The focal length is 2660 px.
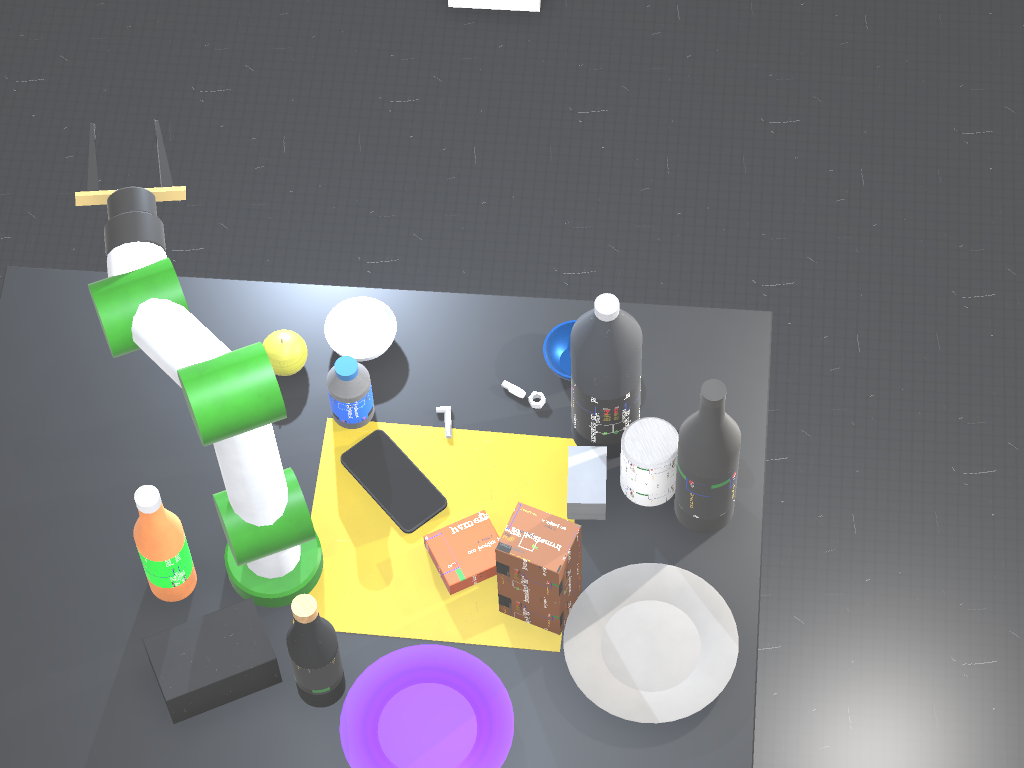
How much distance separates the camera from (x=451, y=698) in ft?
10.723

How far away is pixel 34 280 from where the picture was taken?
359.1cm

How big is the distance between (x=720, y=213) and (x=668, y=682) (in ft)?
4.121

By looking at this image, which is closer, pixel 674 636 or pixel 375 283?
pixel 674 636

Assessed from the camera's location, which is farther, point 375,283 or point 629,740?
point 375,283

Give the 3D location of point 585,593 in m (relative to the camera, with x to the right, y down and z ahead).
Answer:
(0.092, 0.261, 3.322)

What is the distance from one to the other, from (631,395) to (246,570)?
20.79 inches

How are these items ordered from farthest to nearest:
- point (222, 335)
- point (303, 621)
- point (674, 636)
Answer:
point (222, 335) > point (674, 636) > point (303, 621)

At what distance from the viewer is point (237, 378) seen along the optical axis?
3.010m

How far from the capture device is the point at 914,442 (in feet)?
13.516

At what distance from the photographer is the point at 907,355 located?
4.197m

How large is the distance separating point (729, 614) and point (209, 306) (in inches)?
32.35

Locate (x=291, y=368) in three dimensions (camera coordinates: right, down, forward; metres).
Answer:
(-0.288, -0.020, 3.473)

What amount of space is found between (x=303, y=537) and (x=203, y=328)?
30.5 centimetres

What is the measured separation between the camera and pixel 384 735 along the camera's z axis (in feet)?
10.650

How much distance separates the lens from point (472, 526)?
3.358m

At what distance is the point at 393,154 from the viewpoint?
441.4cm
